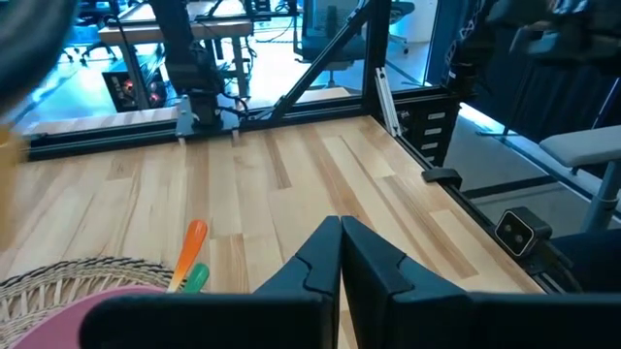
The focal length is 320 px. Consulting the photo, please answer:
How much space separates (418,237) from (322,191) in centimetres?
16.2

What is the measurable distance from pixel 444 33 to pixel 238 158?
271.7 centimetres

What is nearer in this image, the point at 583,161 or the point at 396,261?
the point at 396,261

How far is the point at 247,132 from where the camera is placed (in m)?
0.675

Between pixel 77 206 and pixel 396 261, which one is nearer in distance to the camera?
pixel 396 261

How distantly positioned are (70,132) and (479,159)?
224.0 cm

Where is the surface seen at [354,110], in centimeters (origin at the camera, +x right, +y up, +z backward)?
(9.6, 15.6, -72.4)

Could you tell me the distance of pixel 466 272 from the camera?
0.368 m

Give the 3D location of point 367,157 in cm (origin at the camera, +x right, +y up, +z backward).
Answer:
(10.1, 3.7, -58.3)

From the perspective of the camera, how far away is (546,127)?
2.120 meters

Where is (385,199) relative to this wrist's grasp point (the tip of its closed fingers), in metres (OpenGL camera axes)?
(0.102, -0.014, -0.374)

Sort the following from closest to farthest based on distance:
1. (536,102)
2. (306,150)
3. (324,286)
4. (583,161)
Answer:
(324,286), (306,150), (583,161), (536,102)

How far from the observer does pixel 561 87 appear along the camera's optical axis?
1.963 m

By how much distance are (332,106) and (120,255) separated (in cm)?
52.3

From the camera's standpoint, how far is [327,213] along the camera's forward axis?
45.9 cm

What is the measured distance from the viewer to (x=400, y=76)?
3286mm

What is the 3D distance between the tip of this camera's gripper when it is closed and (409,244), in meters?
0.327

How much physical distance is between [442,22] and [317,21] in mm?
1089

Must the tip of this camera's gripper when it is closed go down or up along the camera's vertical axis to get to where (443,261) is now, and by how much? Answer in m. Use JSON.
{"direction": "down", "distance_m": 0.084}

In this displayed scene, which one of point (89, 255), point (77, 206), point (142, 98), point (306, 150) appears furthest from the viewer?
point (142, 98)

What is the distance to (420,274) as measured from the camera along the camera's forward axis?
0.214 ft

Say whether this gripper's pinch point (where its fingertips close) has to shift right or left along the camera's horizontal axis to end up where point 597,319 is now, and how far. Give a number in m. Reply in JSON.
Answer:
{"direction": "right", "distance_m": 0.022}

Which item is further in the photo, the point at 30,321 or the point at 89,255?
the point at 89,255

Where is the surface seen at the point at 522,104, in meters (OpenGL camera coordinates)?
(1.522, 0.533, -2.258)

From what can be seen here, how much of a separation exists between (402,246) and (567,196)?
6.444ft

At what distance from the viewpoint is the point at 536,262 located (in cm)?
36.2

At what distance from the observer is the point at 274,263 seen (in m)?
0.387
